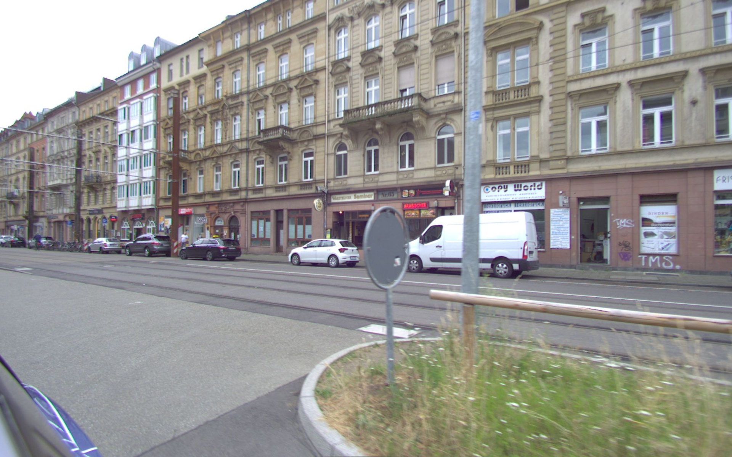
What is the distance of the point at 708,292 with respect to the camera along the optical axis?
1034 centimetres

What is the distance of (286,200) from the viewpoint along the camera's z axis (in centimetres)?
2764

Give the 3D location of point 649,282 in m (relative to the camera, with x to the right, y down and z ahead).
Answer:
(10.18, 1.88, 13.39)

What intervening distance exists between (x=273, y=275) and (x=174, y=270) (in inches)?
198

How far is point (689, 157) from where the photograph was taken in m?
14.9

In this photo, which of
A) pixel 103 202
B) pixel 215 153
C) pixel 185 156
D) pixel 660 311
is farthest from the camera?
pixel 103 202

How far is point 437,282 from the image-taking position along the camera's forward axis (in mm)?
11981

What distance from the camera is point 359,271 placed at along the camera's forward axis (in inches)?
646

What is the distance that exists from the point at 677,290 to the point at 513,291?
4.95 m

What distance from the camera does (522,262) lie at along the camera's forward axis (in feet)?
44.9

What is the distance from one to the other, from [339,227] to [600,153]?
600 inches

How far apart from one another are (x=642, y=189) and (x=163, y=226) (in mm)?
37517

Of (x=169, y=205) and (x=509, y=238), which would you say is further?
(x=169, y=205)

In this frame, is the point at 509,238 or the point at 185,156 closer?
the point at 509,238

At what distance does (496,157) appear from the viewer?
19233 mm

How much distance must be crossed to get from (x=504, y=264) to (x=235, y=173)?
24454mm

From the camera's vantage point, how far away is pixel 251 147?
29.7m

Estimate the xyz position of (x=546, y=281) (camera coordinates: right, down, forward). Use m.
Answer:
(6.31, 1.79, 12.88)

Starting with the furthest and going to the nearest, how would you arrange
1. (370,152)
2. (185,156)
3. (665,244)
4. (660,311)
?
(185,156)
(370,152)
(665,244)
(660,311)

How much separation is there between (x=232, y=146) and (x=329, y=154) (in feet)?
33.4

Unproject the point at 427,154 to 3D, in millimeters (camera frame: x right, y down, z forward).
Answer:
(3750, -3993, 21316)

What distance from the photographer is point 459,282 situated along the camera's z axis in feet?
39.3

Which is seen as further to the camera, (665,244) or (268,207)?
(268,207)
